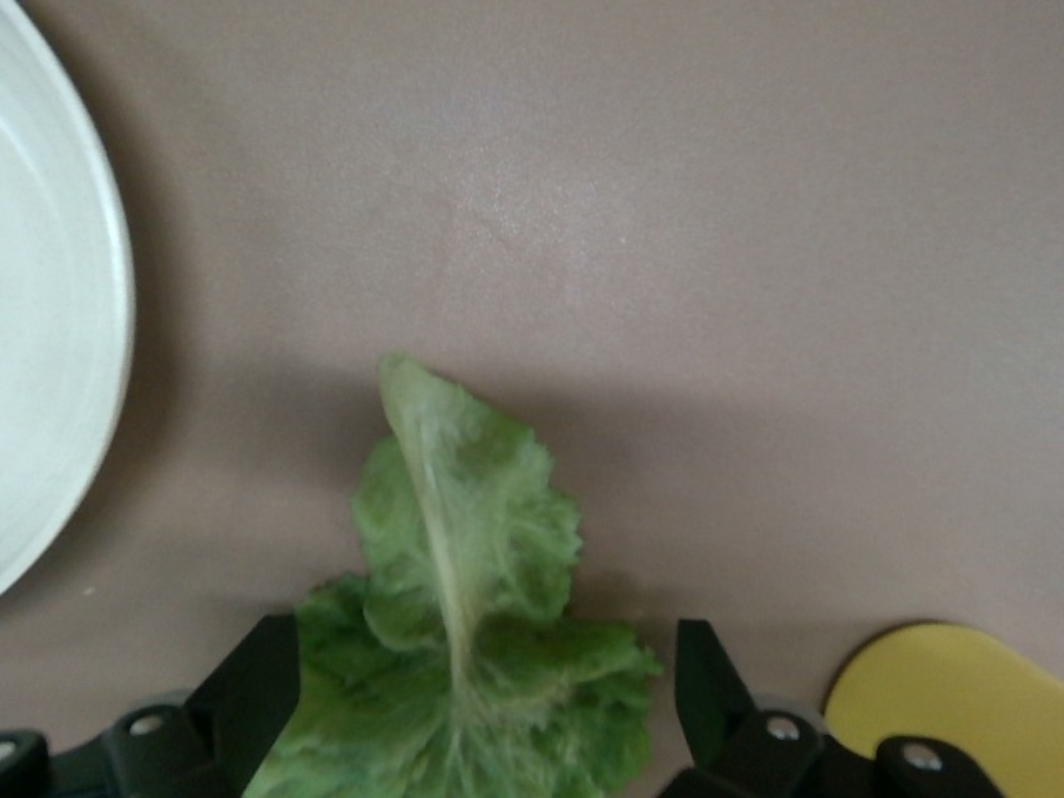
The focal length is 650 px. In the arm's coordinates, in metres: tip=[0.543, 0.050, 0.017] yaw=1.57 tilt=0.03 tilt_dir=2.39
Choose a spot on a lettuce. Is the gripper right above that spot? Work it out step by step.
Lettuce: pixel (453, 680)
Where the gripper would land: (494, 626)
Offset right in the picture ≈ -0.011 m
Offset up in the picture ≈ -0.015 m
Picture right, in the arm's axes = (cos(yaw), sin(yaw)) = (cos(1.57), sin(1.57)) = (0.001, 1.000)
Picture up, in the arm's axes = (-sin(yaw), cos(yaw)) = (-1.000, 0.001)
Move = offset right × picture right + offset up × picture up = -0.011 × (0.001, 1.000) + (-0.015) × (-1.000, 0.001) = (0.015, -0.011) m
Target = tip + move = (0.543, 0.050) + (0.015, -0.011) = (0.558, 0.039) m
Distance to move = √(0.015² + (-0.011)²) = 0.019 m
Lined up (within 0.02 m)? 0.019 < 0.02, so yes
